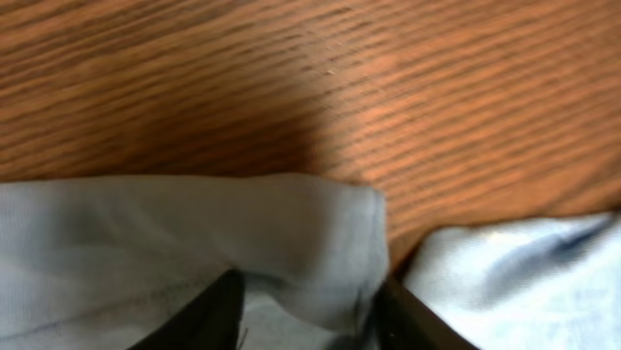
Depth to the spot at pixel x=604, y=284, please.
11.6 cm
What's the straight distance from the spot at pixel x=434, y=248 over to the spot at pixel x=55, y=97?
12.3 cm
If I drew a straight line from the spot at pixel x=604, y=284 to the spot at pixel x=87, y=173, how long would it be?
18.1 cm
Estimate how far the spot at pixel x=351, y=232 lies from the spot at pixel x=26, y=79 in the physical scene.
10.3 cm
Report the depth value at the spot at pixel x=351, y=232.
9.8 cm
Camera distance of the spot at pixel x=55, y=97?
8.8 cm
